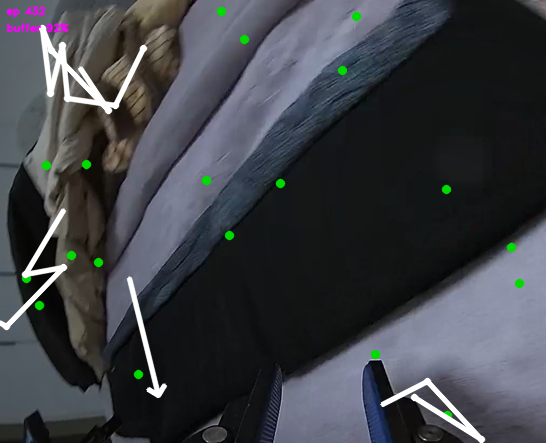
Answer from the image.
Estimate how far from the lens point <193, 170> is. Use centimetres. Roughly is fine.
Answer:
33
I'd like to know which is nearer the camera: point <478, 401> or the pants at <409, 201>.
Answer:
point <478, 401>
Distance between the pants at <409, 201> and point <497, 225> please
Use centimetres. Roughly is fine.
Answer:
4
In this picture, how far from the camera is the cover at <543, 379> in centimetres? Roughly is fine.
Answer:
8
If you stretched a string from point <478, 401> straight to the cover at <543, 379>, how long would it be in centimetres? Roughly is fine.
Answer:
3
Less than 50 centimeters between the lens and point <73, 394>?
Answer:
No
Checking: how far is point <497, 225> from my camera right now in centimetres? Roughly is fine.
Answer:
11
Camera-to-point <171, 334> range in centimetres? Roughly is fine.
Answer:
31
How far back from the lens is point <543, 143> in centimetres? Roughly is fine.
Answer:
9
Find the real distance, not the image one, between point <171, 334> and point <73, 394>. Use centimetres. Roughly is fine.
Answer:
142
